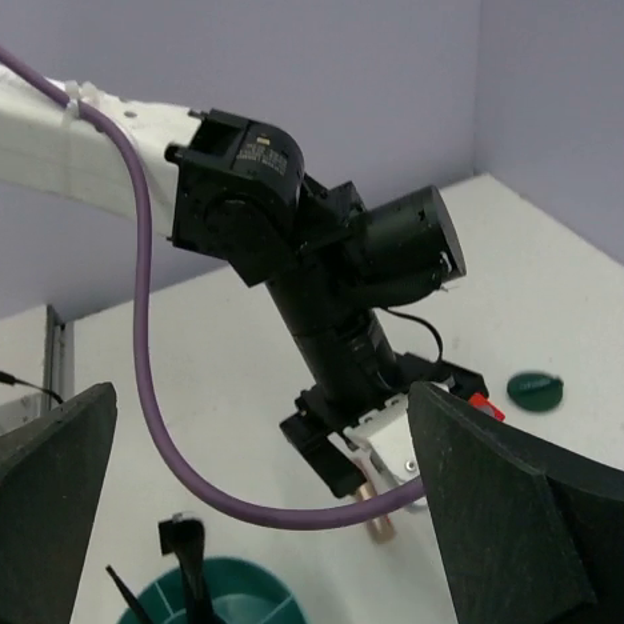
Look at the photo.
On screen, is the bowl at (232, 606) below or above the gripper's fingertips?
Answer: below
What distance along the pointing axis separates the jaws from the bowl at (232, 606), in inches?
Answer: 0.8
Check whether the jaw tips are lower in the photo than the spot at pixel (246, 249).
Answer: yes
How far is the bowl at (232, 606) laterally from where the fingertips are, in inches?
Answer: left 1.0
